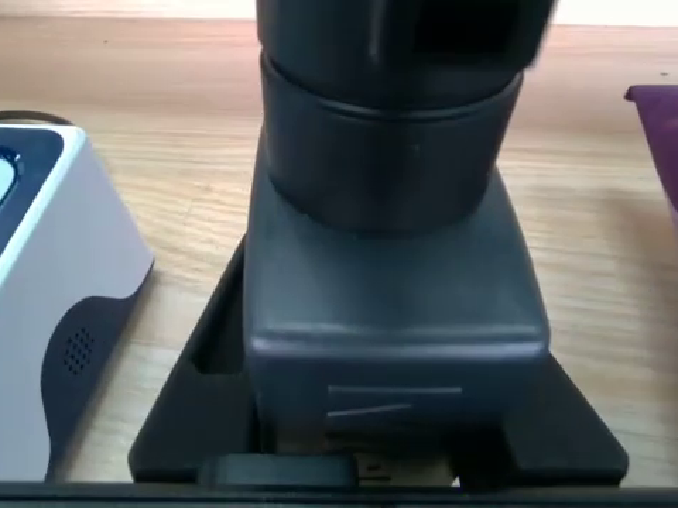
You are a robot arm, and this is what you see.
The range from the camera to the point at column 301, row 195 is 6.7 centimeters.
Of the point at column 23, row 212 and the point at column 92, row 425, the one farther from the camera is the point at column 92, row 425.
The distance between the lens and the point at column 380, row 188 is 6.2 centimeters.
Relative to the camera, the point at column 213, row 467 sits at a depth of 6.1 centimeters.
